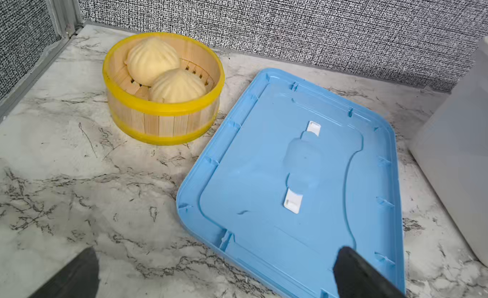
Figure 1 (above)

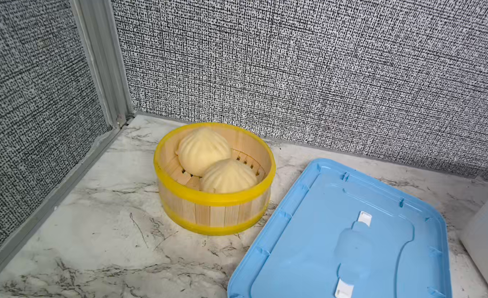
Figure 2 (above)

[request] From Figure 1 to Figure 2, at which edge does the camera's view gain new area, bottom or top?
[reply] Top
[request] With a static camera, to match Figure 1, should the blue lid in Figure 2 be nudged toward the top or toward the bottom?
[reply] Toward the top
